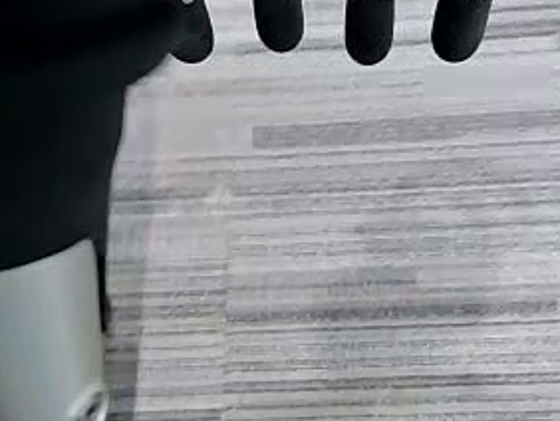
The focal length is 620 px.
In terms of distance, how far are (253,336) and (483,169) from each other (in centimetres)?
30.0

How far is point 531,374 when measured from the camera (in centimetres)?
57.3

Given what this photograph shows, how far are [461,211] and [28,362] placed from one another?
616mm

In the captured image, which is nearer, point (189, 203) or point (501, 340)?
point (501, 340)

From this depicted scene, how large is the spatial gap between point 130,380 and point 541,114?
51.5cm

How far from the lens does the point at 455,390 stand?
57.7 centimetres

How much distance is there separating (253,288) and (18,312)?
577 millimetres

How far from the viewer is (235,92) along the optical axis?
29.16 inches

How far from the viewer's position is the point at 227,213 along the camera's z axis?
681mm

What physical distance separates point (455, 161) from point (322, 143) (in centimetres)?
14.6

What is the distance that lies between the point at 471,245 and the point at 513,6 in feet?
1.01

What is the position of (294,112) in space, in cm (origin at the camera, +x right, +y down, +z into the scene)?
(1.7, -10.9, 72.1)

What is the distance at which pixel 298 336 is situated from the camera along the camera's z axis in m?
0.62

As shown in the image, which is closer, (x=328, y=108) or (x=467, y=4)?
(x=467, y=4)

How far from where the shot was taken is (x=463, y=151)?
2.229ft

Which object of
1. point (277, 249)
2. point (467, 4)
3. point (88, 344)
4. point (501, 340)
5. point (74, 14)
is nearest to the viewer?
point (74, 14)

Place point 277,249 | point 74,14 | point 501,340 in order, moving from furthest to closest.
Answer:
point 277,249
point 501,340
point 74,14

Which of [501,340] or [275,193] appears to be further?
[275,193]

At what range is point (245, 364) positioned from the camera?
0.61m

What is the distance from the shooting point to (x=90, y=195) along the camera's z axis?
74mm

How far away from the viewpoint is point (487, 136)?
684mm

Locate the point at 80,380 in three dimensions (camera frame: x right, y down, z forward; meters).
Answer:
(-0.026, 0.022, 0.083)

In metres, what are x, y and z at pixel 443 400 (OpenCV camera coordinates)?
(0.153, 0.178, 0.574)
